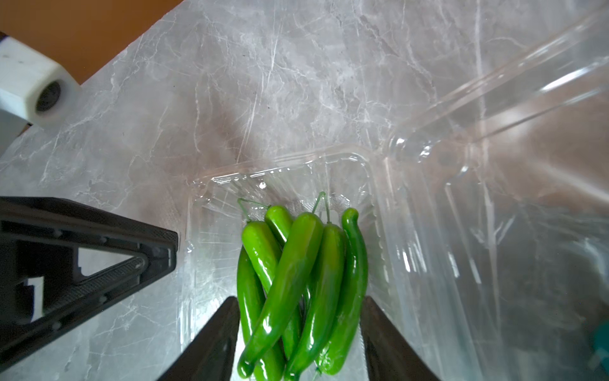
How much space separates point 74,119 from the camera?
0.275 metres

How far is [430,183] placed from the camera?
6.85 inches

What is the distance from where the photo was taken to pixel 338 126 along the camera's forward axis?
0.664ft

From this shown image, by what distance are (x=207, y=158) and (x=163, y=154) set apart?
0.056m

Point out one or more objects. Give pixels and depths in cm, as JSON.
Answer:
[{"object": "open clamshell tray", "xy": [211, 197], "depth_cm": 20.8}]

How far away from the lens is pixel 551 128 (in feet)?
0.551

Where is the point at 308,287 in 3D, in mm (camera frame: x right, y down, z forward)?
(7, 64, 146)

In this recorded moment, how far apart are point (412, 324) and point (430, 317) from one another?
0.52 inches

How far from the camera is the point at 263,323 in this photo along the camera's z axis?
0.132m

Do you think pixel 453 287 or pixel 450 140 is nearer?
pixel 453 287

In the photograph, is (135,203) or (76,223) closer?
(76,223)

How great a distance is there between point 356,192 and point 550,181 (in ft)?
0.461

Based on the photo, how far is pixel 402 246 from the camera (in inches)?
6.53

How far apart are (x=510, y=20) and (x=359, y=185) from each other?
0.669ft

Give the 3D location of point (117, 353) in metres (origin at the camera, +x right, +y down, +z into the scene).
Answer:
(-0.158, 0.135, 0.186)

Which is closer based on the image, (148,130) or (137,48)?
(148,130)

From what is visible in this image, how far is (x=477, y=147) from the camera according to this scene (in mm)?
175

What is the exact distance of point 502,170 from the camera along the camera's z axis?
0.167 metres
